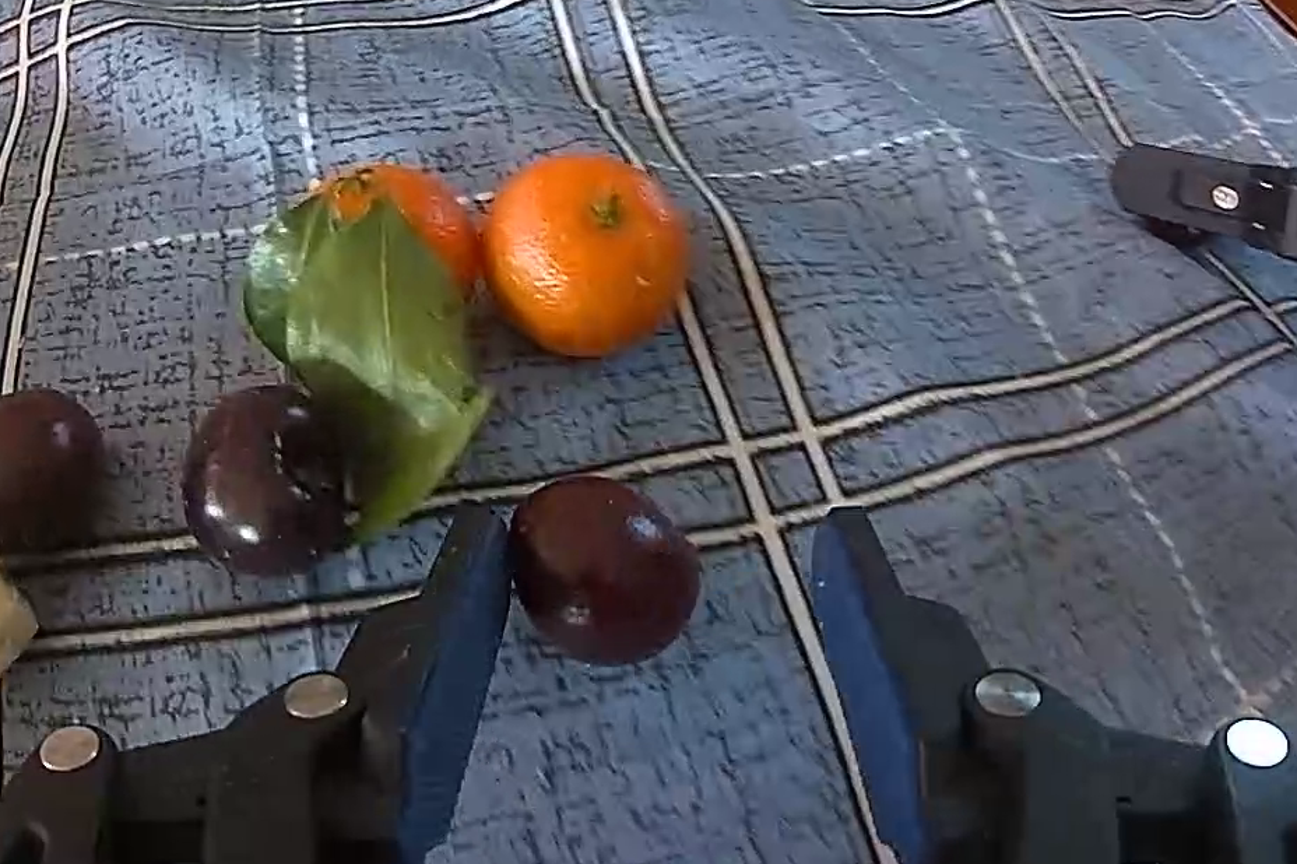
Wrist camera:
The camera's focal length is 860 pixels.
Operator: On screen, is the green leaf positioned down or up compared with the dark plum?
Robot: up
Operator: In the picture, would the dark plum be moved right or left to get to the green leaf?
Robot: left
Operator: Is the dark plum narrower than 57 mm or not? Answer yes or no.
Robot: yes
